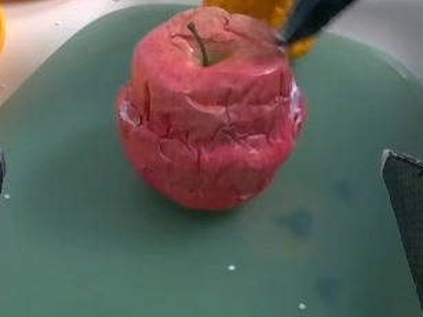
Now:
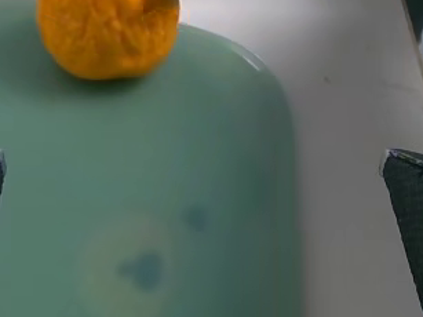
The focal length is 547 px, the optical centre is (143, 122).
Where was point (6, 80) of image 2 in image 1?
hidden
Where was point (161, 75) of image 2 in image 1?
[315, 76]
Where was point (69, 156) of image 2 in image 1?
hidden
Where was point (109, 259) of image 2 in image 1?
[267, 213]
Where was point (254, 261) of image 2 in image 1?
[397, 231]
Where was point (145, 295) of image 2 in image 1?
[298, 243]
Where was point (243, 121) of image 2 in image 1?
[390, 120]
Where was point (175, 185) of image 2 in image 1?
[326, 163]
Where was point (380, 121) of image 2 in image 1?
out of view
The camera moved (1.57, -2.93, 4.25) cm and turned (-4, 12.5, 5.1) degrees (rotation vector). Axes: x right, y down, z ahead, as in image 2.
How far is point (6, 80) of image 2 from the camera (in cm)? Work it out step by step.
In image 1: hidden, so can't triangulate
Depth ≈ 25.5 cm
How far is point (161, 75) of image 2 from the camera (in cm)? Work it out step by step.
In image 1: (315, 76)
Lens distortion: small
Corrected for the turn = (315, 76) rotated by (4, -12.5, -5.1) degrees = (185, 30)
Shift in y = 30 - 75 = -45 px
Pixels from centre = 30 - 122 = -92 px
Depth = (focal length * move down - pixels from centre * move ahead) / shift = (547 * (-2.93) - (-92) * 4.25) / (-45) = (-1602.71 - (-391)) / (-45) = -1211.71 / (-45) = 26.9 cm
